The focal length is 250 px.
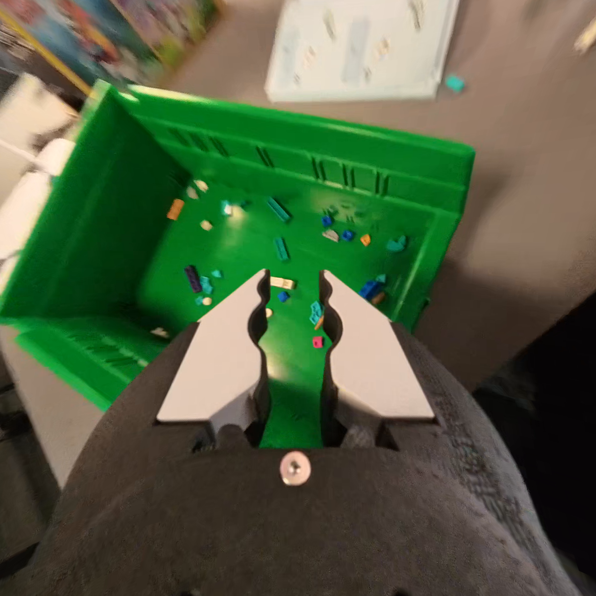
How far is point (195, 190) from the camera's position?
0.29m

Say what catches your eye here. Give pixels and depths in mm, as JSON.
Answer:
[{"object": "dark purple bar", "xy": [192, 279], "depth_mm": 266}, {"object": "green bin", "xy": [106, 225], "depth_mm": 241}, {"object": "grey desk", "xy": [516, 193], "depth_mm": 205}, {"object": "open booklet", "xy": [354, 51], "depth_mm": 249}]

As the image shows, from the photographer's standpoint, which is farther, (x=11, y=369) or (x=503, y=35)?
(x=11, y=369)

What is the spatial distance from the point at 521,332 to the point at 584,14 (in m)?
0.28

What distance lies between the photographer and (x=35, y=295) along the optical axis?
0.21m

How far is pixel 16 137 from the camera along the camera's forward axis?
1.319 ft

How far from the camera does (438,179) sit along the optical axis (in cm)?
14.4

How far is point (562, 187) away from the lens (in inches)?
7.76

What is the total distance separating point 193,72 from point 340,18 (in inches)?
7.47

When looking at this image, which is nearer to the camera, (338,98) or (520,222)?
(520,222)

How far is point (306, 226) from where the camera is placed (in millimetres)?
246

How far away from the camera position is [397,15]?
237 mm

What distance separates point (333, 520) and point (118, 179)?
0.30 meters

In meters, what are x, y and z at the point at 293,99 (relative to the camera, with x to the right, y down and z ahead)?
(-0.005, -0.218, 0.275)

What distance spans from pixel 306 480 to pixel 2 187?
2.000 feet

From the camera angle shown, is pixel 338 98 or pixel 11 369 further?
pixel 11 369

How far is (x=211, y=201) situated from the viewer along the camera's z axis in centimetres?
28.2

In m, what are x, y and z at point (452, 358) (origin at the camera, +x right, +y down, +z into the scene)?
(0.124, 0.048, 0.201)
